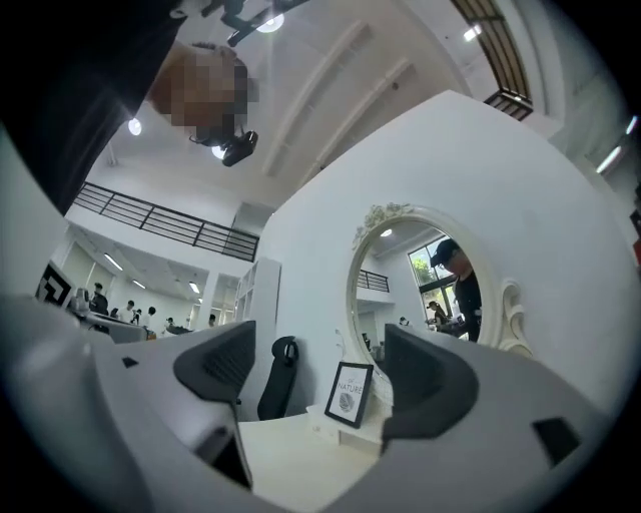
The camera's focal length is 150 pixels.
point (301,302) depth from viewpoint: 1.00 metres.
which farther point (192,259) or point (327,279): Point (192,259).
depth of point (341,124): 3.74 metres.
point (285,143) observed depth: 4.16 metres.
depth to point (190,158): 3.58 metres.
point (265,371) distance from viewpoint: 1.04 metres.
